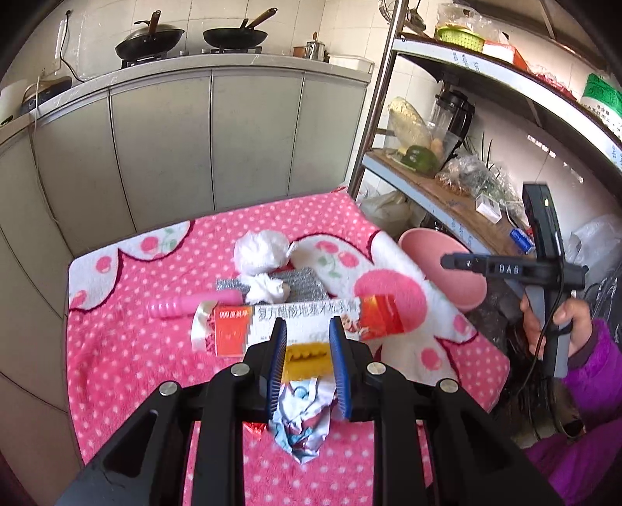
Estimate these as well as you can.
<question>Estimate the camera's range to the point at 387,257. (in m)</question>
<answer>0.363 meters.</answer>
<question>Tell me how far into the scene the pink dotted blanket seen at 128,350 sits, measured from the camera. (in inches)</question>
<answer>7.6 inches.</answer>
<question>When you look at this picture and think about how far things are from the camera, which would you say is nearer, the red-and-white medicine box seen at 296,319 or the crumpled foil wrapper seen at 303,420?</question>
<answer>The crumpled foil wrapper.</answer>
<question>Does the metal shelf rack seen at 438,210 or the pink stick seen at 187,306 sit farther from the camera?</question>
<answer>The metal shelf rack.</answer>
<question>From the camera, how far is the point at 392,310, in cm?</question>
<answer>20.0 centimeters.</answer>
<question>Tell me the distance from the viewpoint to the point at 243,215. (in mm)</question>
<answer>367 millimeters.</answer>
